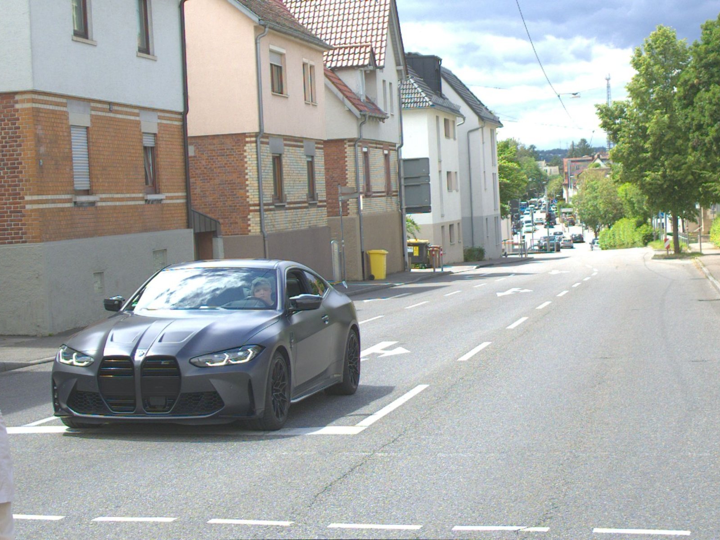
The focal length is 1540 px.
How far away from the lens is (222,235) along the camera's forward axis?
3794 centimetres

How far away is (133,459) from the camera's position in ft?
37.3

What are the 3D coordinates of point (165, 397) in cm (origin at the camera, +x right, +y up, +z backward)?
(-154, -101, -1222)

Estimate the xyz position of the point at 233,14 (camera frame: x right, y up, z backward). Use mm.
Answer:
(-3440, 6911, -41856)

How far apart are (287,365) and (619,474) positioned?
3.55 m

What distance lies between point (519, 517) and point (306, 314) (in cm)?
538

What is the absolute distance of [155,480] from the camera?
10.3 metres

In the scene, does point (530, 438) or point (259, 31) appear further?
point (259, 31)

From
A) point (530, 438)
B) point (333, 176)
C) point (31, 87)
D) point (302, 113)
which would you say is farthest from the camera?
point (333, 176)

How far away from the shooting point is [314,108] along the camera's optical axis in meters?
46.8

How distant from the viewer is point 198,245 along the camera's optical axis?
3509 centimetres

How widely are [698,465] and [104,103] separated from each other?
2098cm

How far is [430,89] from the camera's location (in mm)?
76774

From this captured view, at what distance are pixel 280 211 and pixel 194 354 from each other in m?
30.5

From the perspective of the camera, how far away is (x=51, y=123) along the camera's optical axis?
1077 inches

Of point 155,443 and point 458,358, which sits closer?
point 155,443

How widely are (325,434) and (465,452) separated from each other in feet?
5.25

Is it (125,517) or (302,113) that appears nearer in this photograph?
(125,517)

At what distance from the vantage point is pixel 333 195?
4931 centimetres

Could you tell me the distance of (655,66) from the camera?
75.2 metres

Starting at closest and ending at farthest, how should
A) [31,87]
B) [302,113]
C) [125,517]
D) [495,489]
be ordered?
[125,517] → [495,489] → [31,87] → [302,113]

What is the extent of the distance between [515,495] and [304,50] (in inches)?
1467

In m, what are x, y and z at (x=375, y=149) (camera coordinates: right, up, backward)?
(0.56, 4.40, -56.48)
